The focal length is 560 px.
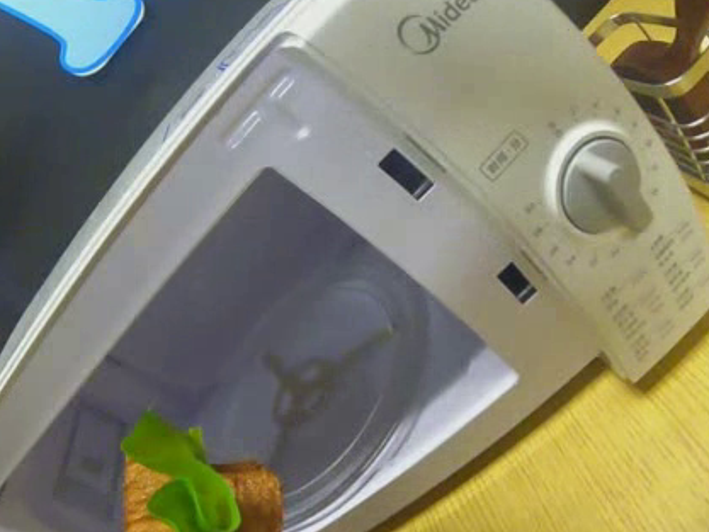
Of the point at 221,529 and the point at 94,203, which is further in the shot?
the point at 94,203

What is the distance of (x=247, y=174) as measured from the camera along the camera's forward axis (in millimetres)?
178

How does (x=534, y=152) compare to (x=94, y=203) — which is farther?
(x=94, y=203)

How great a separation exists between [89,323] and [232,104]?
10.4 centimetres

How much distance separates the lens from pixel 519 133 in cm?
17.6

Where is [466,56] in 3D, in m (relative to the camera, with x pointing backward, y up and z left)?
(-0.161, 0.075, -0.039)

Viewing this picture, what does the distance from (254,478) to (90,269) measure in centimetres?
10.8

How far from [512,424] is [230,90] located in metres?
0.23

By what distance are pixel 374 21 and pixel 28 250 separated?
0.52m

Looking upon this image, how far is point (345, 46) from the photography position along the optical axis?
15.3cm

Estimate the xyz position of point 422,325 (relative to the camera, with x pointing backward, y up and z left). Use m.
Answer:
(-0.317, -0.038, -0.040)

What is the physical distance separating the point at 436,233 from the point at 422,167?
0.03 meters

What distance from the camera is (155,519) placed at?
0.328ft

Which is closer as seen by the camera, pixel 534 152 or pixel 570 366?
pixel 534 152

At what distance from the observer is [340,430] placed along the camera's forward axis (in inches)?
12.55

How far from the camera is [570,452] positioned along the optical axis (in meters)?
0.26

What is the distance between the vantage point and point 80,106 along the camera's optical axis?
18.93 inches

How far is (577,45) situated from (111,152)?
0.47m

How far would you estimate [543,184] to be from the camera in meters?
0.19

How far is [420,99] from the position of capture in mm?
164

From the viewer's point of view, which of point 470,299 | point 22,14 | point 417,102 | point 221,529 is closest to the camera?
point 221,529

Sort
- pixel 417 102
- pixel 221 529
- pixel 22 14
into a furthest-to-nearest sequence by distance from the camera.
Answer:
pixel 22 14, pixel 417 102, pixel 221 529

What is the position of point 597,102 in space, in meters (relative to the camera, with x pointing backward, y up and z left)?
(-0.178, 0.068, -0.092)
